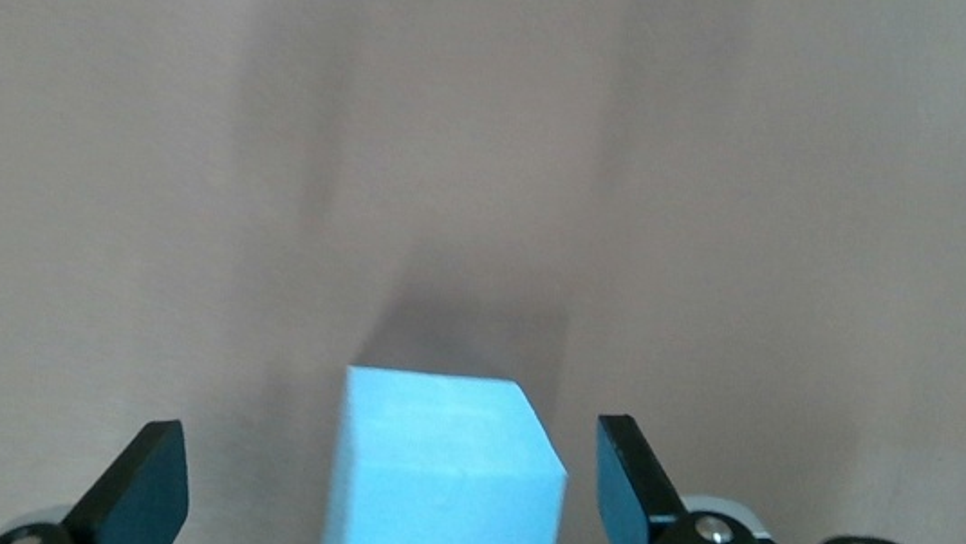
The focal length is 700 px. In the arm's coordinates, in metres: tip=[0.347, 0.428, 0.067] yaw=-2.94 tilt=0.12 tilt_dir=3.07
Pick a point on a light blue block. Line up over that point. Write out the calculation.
Light blue block: at (446, 487)
Going straight down, the gripper lands at: (378, 318)
Error right in the image ≈ 0.013 m
Error up in the image ≈ -0.019 m
Image right, in the arm's axes = (cos(yaw), sin(yaw)) = (cos(-2.94), sin(-2.94)) = (-0.980, -0.200)
Image up, in the arm's axes = (-sin(yaw), cos(yaw)) = (0.200, -0.980)
Move = error right × image right + error up × image up = 0.013 × (-0.980, -0.200) + (-0.019) × (0.200, -0.980) = (-0.017, 0.016) m
New position = tip + move = (0.347, 0.428) + (-0.017, 0.016) = (0.330, 0.444) m
Length of the move = √((-0.017)² + 0.016²) = 0.023 m
Already lined up (within 0.02 m)? 0.023 ≥ 0.02, so no
